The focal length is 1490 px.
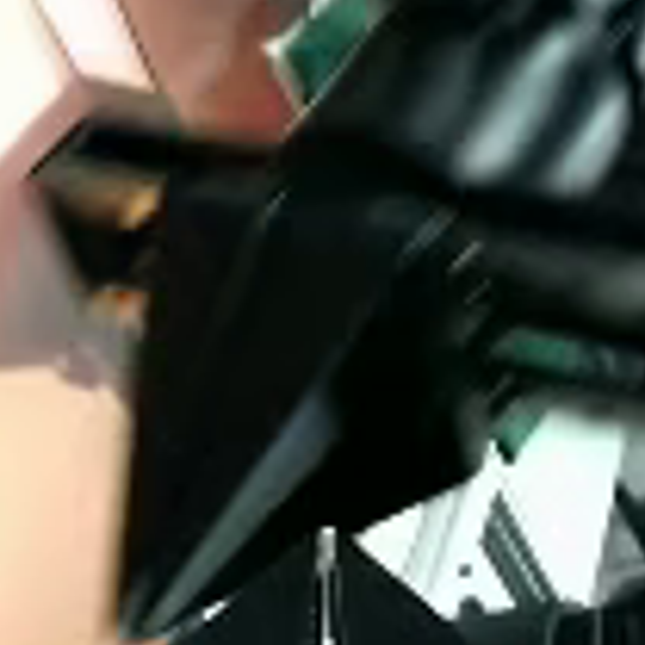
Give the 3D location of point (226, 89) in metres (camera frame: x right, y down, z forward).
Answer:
(-0.050, -0.120, 0.774)

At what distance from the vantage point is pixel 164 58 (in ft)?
2.40

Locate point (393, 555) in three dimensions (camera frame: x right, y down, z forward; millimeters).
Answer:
(39, 128, 818)

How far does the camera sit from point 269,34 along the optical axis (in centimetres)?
82.8

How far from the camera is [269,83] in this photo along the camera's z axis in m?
0.82

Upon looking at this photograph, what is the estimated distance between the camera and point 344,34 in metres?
0.81

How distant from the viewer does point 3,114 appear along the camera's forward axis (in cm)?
62.2

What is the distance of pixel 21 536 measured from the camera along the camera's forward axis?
0.57 meters

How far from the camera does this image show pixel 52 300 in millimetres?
620

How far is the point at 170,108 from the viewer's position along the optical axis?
2.391ft

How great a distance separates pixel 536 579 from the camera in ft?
3.12

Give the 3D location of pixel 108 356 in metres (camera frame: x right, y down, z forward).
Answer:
(-0.092, 0.015, 0.645)
